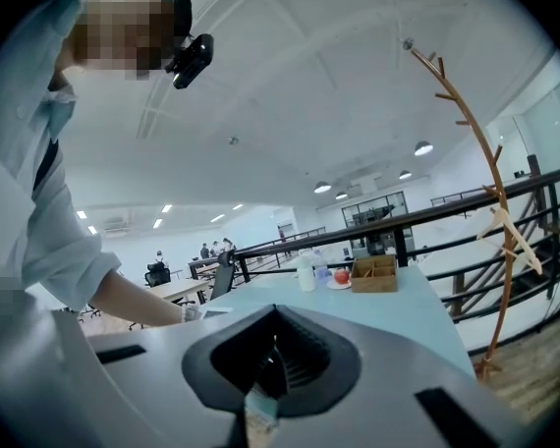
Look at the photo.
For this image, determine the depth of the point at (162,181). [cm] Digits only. 228.2
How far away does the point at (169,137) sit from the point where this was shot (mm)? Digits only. 2368
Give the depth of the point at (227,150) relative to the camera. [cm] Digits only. 341.0
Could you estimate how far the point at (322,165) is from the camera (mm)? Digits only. 5203
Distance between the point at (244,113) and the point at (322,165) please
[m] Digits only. 3.493
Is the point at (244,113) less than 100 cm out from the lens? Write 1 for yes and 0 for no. 0
